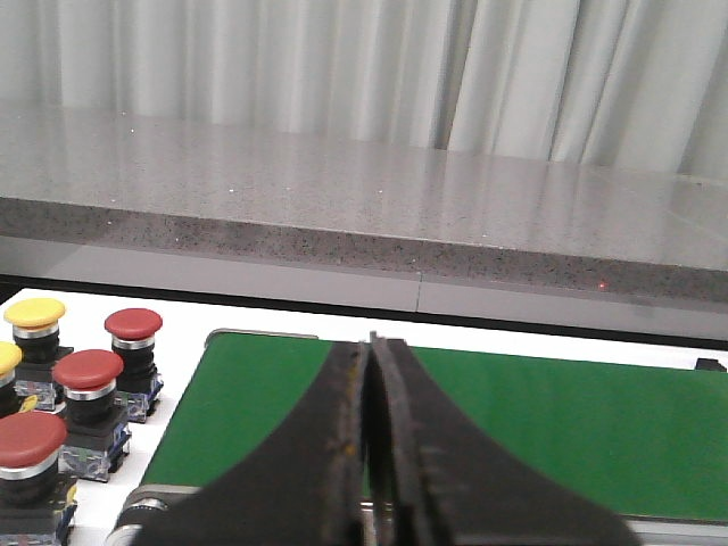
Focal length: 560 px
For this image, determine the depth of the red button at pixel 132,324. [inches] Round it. 15 in.
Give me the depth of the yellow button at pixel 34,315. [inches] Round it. 15 in.
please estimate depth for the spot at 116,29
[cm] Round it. 104 cm.
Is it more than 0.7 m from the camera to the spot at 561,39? Yes.
